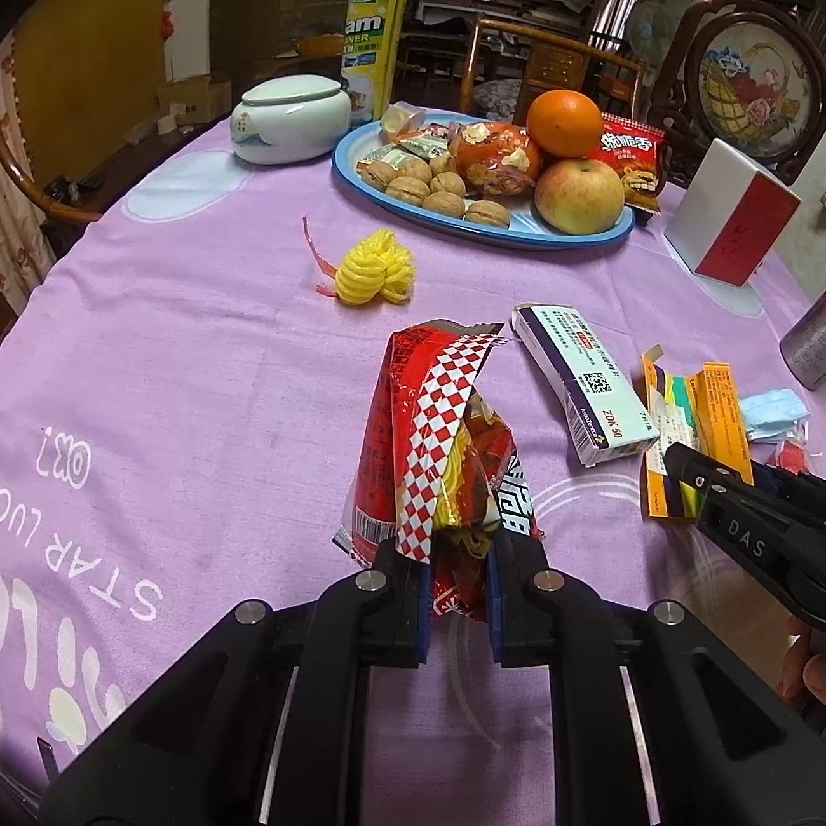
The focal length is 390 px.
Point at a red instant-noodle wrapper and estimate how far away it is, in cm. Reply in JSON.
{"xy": [436, 462], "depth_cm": 8.7}
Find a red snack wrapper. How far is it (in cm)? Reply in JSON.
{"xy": [631, 144], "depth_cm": 32.1}
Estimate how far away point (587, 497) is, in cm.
19.0
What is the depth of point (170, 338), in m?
0.193
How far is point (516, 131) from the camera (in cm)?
27.8
